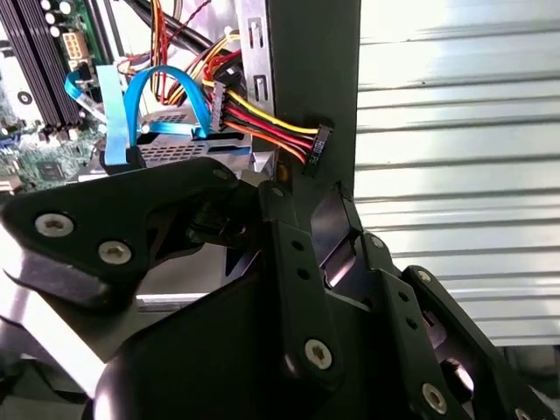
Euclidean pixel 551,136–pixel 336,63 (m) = 0.311
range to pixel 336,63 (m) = 0.143
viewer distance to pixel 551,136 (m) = 0.335
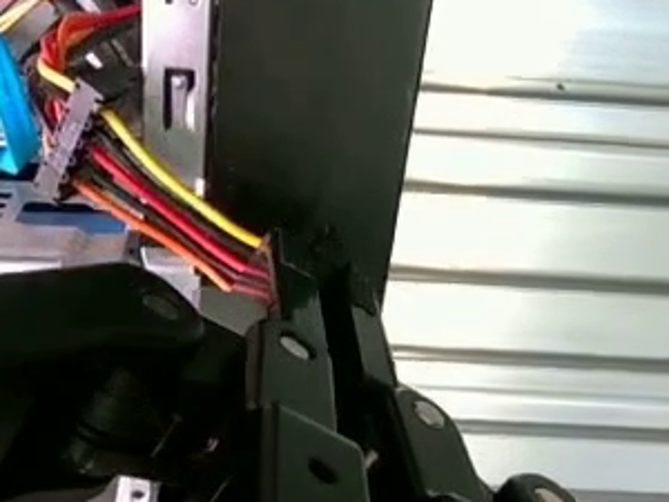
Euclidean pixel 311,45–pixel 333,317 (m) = 0.046
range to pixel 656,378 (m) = 0.416
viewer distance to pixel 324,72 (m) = 0.157
